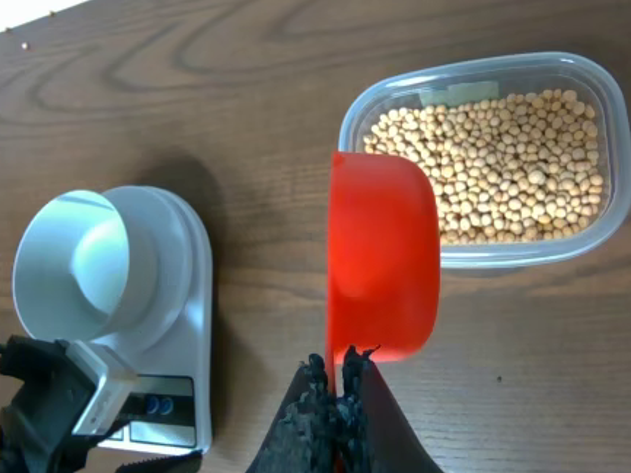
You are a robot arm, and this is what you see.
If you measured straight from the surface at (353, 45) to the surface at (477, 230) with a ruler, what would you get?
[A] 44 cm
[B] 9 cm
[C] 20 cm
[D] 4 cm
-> C
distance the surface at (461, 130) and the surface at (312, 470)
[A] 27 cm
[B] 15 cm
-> A
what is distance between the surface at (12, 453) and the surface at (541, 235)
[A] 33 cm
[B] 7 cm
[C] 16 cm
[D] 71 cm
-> A
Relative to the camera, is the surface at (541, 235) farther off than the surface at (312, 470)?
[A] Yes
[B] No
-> A
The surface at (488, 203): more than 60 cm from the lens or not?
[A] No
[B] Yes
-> A
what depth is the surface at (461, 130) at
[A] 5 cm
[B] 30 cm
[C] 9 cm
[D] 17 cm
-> B
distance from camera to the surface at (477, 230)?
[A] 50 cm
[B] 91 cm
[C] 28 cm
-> C
